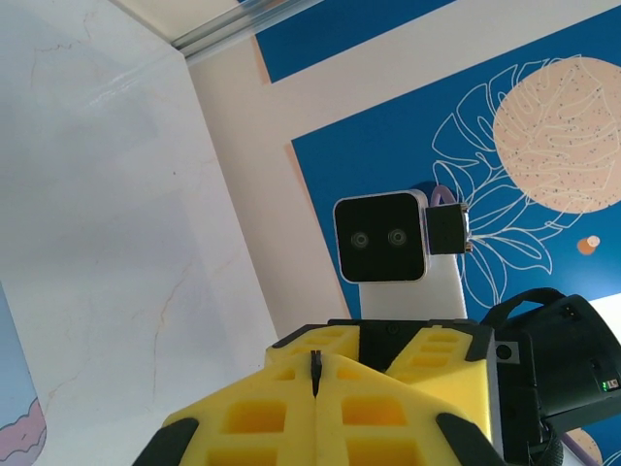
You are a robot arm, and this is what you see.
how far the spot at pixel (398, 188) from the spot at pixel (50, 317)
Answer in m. 0.533 m.
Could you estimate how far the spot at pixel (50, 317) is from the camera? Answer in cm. 28.7 cm.
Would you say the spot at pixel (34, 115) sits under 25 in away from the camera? Yep.
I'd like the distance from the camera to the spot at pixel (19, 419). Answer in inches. 6.9 in.
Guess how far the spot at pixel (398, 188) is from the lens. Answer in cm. 66.4 cm.
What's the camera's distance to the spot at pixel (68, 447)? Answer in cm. 26.7 cm.
